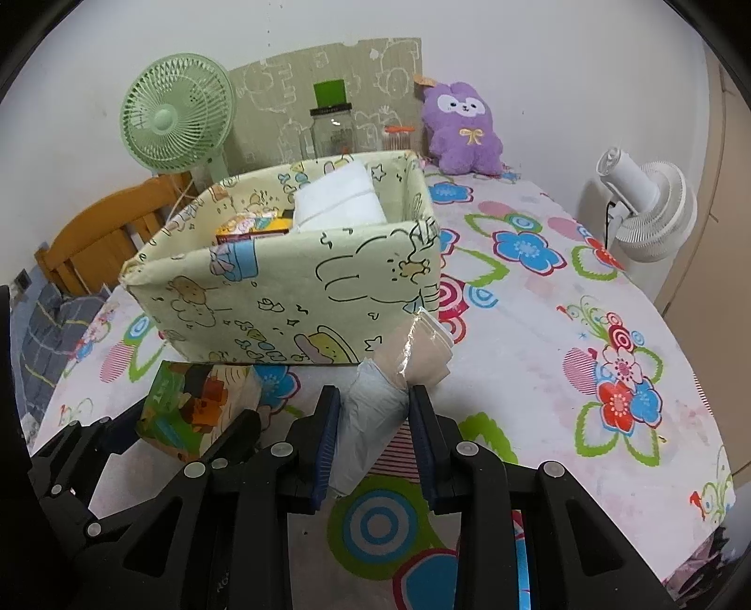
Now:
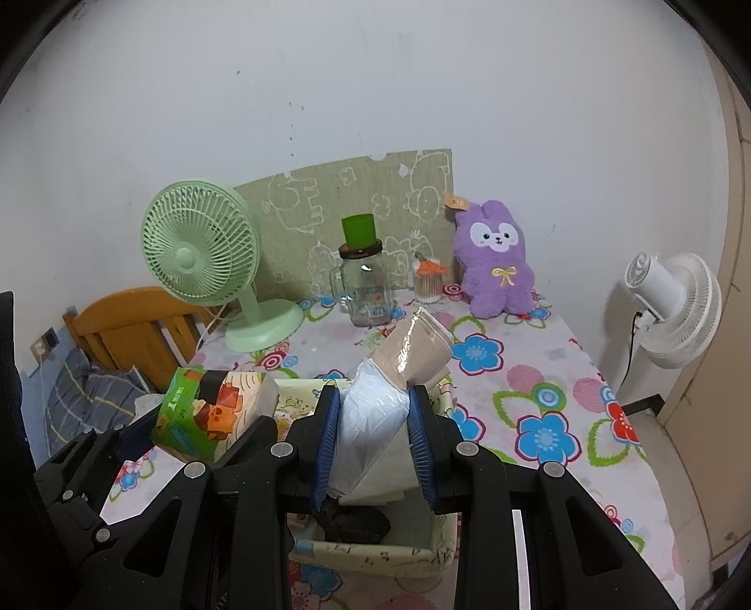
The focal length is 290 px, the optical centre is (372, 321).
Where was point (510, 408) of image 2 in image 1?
[484, 225]
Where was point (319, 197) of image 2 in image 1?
[292, 79]
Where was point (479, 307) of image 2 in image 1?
[447, 162]
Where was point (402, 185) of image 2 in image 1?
[372, 66]
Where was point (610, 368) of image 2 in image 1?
hidden
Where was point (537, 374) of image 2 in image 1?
[509, 208]
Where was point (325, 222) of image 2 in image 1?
[297, 101]
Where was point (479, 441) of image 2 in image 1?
[454, 244]
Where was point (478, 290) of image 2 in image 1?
[445, 148]
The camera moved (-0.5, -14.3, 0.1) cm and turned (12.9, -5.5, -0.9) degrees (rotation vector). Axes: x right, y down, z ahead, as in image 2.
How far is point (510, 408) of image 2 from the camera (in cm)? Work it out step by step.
Match in image 1: (484, 225)
Lens distortion: too large to triangulate
Estimated depth ≈ 30.5 cm
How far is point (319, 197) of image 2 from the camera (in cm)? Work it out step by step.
Match in image 1: (292, 79)
Lens distortion: too large to triangulate
Estimated depth ≈ 52.8 cm
